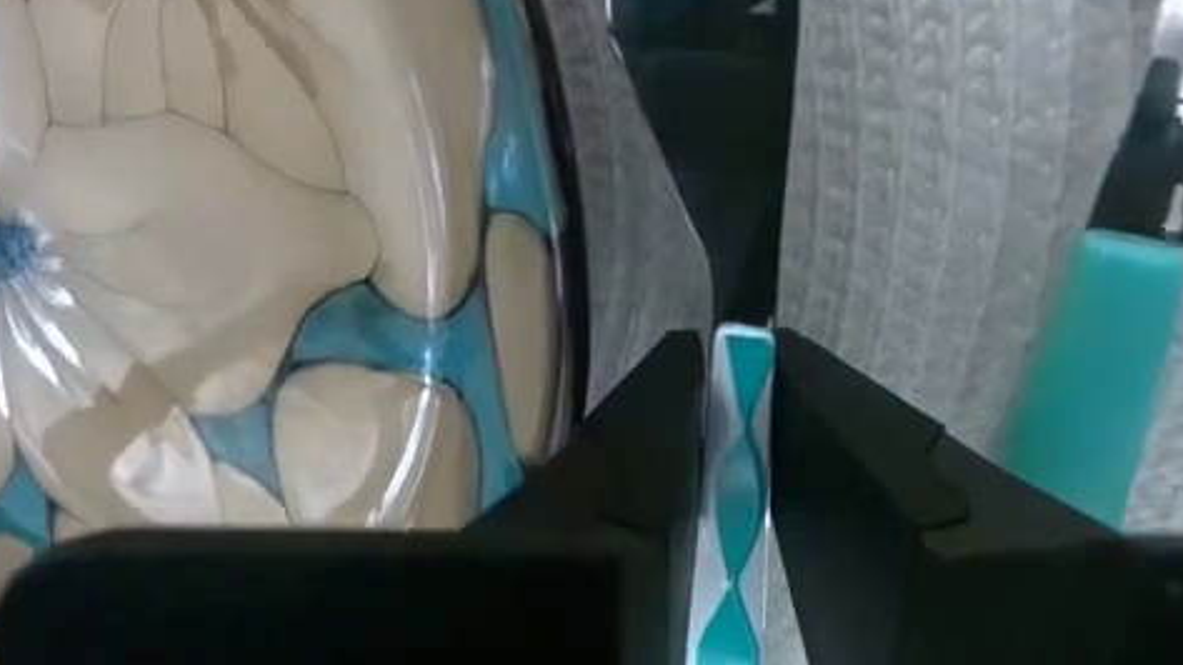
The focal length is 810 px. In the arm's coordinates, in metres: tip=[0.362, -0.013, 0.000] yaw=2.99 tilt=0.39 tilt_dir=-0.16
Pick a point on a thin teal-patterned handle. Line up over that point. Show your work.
Thin teal-patterned handle: pixel (739, 493)
Spot straight below the gripper: (727, 360)
Gap right in the image ≈ 0.009 m
Gap up in the image ≈ -0.003 m
Image right, in the arm's axes = (cos(yaw), sin(yaw)) = (cos(2.99), sin(2.99)) = (-0.989, 0.151)
Image up, in the arm's axes = (-sin(yaw), cos(yaw)) = (-0.151, -0.989)
Move = gap right × image right + gap up × image up = 0.009 × (-0.989, 0.151) + (-0.003) × (-0.151, -0.989) = (-0.008, 0.004) m
Goal = tip + move = (0.362, -0.013) + (-0.008, 0.004) = (0.354, -0.009) m
Distance to move = √((-0.008)² + 0.004²) = 0.009 m
Lined up to begin with (within 0.02 m)? 0.009 < 0.02, so yes
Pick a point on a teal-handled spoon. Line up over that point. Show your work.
Teal-handled spoon: pixel (1121, 331)
Spot straight below the gripper: (727, 360)
Gap right in the image ≈ 0.045 m
Gap up in the image ≈ 0.014 m
Image right, in the arm's axes = (cos(yaw), sin(yaw)) = (cos(2.99), sin(2.99)) = (-0.989, 0.151)
Image up, in the arm's axes = (-sin(yaw), cos(yaw)) = (-0.151, -0.989)
Move = gap right × image right + gap up × image up = 0.045 × (-0.989, 0.151) + 0.014 × (-0.151, -0.989) = (-0.047, -0.007) m
Goal = tip + move = (0.362, -0.013) + (-0.047, -0.007) = (0.315, -0.020) m
Distance to move = √((-0.047)² + (-0.007)²) = 0.048 m
Lined up to begin with (within 0.02 m)? 0.048 ≥ 0.02, so no
